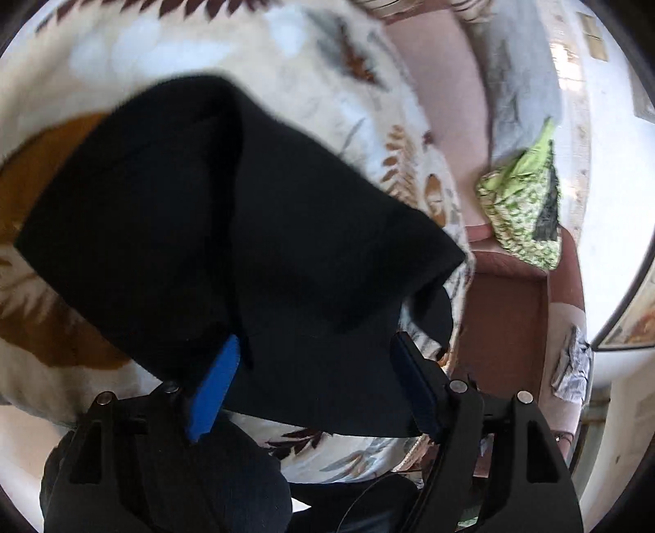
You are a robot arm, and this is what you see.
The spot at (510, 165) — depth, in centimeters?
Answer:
Approximately 46.0 cm.
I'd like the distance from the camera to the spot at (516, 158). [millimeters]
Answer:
443 mm or so.
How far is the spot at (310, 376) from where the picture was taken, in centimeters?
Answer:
It's about 17.1 cm away.
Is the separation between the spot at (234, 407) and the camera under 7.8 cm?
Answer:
No.
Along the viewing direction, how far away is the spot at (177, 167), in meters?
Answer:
Roughly 0.095 m from the viewpoint.
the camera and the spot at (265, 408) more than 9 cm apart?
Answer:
Yes.
